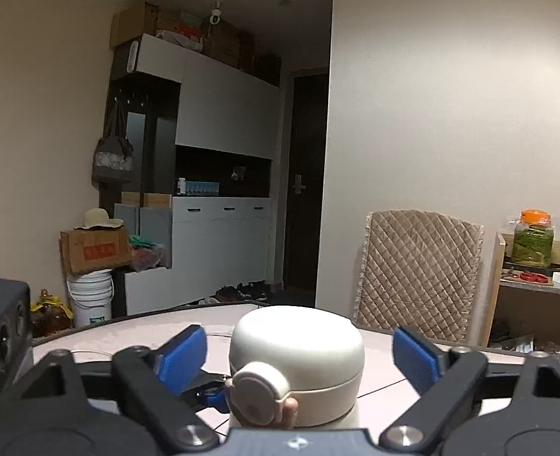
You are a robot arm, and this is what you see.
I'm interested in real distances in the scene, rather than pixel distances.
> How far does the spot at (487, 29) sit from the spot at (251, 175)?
246.9 centimeters.
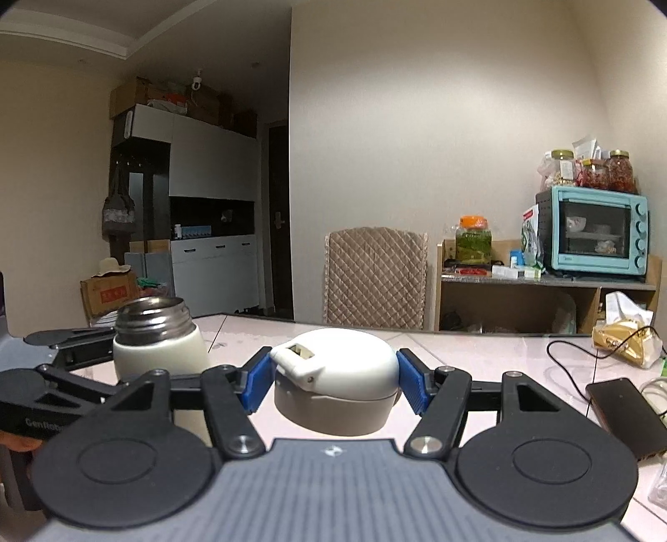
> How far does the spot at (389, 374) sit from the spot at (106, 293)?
223.2 centimeters.
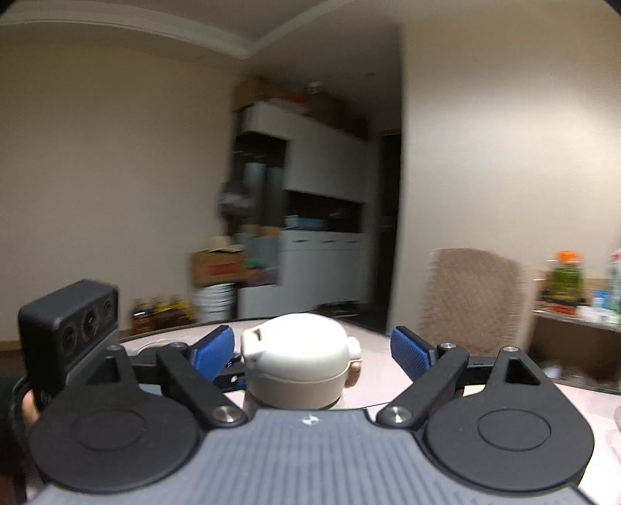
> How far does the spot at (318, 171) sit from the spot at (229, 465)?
277.8 centimeters.
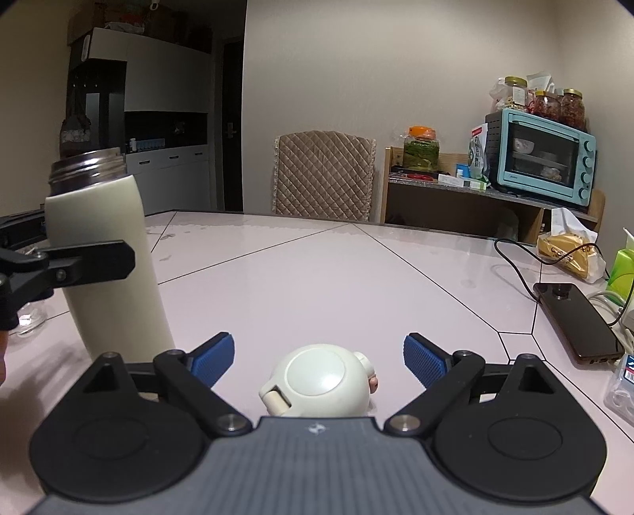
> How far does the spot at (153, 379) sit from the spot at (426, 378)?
10.4 centimeters.
